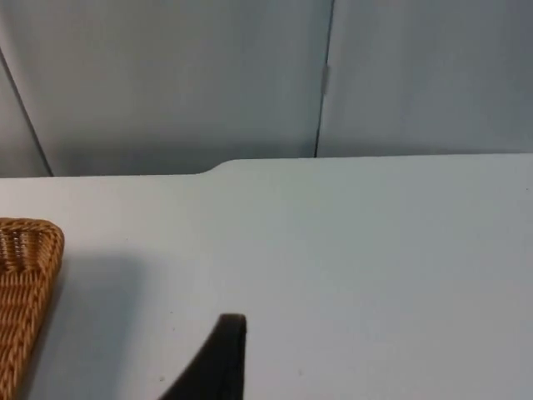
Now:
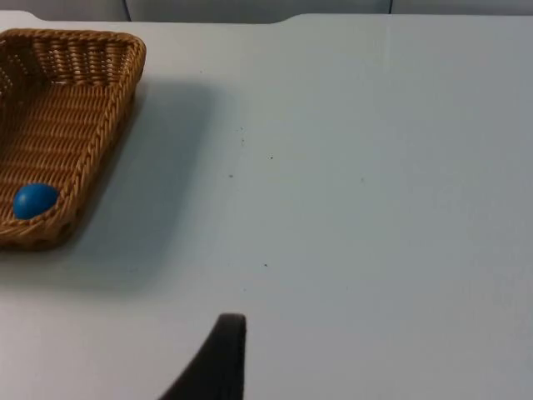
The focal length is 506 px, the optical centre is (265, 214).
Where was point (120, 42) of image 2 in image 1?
[35, 231]
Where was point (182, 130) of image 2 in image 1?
[109, 321]
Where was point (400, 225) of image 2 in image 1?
out of view
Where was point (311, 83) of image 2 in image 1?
[242, 248]
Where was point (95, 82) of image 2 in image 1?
[9, 268]
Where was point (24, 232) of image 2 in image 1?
out of view
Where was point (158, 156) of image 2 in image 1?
[83, 360]
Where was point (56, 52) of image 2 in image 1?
out of view
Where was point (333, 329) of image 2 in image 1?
out of view
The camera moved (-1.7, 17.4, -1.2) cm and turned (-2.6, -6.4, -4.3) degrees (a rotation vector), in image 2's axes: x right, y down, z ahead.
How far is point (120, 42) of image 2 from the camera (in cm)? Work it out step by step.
Same point in image 1: (35, 231)
Lens distortion: small
Corrected for the turn = (35, 231) rotated by (2.6, 6.4, 4.3) degrees = (100, 193)
Parallax in y = 193 − 42 = 151 px
Pixels from centre = 193 − 214 = -21 px
Depth = (focal length × move down − pixels from centre × move ahead) ÷ parallax = (506 × 17.4 − (-21) × (-1.2)) ÷ 151 = (8804.4 − 25.2) ÷ 151 = 8779.2 ÷ 151 = 58.1 cm
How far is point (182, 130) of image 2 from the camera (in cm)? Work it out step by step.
Same point in image 1: (109, 321)
Lens distortion: small
Corrected for the turn = (109, 321) rotated by (2.6, 6.4, 4.3) degrees = (164, 285)
Parallax in y = 285 − 130 = 155 px
Pixels from centre = 285 − 214 = 71 px
Depth = (focal length × move down − pixels from centre × move ahead) ÷ parallax = (506 × 17.4 − 71 × (-1.2)) ÷ 155 = (8804.4 − (-85.2)) ÷ 155 = 8889.6 ÷ 155 = 57.4 cm
